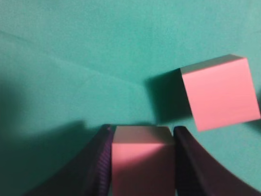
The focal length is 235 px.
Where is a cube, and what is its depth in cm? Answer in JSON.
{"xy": [221, 91], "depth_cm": 11.2}
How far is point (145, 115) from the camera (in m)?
0.15
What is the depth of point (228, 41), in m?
0.14
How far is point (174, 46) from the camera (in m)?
0.14
